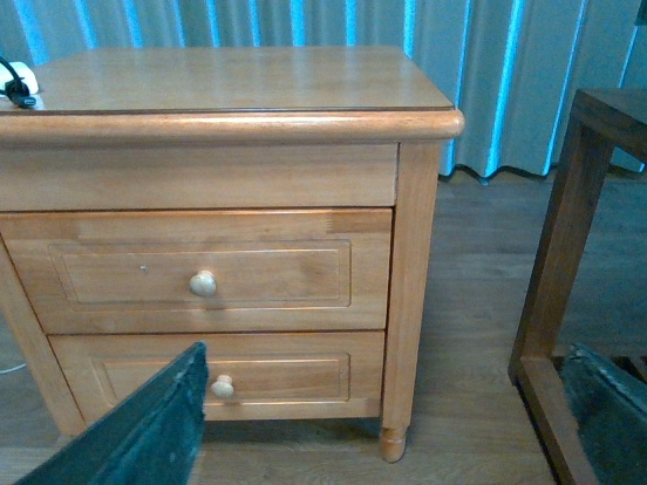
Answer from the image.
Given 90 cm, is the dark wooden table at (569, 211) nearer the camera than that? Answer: yes
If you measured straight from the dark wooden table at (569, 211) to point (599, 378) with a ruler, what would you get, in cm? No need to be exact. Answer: about 61 cm
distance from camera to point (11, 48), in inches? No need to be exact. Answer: about 53 in
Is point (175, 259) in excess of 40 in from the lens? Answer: no
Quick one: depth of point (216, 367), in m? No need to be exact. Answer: about 0.54 m
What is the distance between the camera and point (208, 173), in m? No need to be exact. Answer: about 0.42 m
